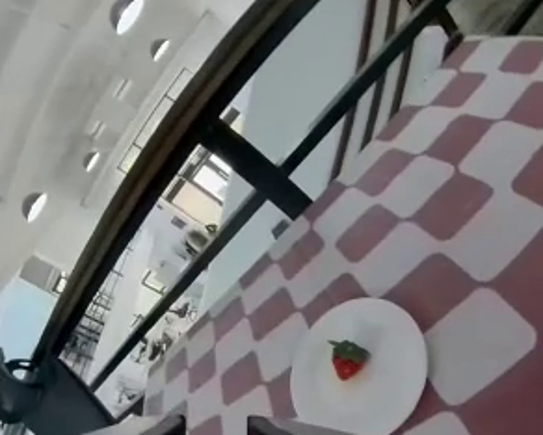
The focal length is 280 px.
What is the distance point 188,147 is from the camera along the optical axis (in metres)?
0.49

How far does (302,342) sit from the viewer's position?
322 millimetres

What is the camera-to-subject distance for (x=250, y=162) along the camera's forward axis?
53.5 cm

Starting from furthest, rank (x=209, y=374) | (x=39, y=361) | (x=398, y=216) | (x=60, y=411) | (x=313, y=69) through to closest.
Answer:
(x=313, y=69)
(x=39, y=361)
(x=60, y=411)
(x=209, y=374)
(x=398, y=216)

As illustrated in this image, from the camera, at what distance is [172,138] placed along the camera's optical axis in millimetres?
473

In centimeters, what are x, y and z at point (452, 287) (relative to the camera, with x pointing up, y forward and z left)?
(-5.8, 24.4, -17.1)

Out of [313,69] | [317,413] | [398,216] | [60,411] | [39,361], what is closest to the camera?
[317,413]

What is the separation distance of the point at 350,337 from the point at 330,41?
199.8 centimetres

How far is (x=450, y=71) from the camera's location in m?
0.43

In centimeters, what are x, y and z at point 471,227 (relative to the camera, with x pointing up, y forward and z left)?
(-0.3, 26.5, -20.1)

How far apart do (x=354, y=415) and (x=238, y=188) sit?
1759 mm

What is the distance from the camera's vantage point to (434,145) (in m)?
0.37

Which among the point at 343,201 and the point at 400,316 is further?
the point at 343,201

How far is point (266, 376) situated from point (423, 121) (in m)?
0.43

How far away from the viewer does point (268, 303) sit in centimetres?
42.3

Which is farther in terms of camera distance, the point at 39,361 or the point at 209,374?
the point at 39,361

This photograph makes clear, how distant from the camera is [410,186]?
36.1cm

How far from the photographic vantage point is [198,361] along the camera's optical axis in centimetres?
46.2

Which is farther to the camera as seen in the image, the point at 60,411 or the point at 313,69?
the point at 313,69

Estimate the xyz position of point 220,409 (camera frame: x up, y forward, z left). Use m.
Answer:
(-0.277, 0.342, 0.066)

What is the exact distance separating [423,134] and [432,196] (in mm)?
120

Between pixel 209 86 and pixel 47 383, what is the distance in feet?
2.61

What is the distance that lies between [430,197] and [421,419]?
23.7 centimetres
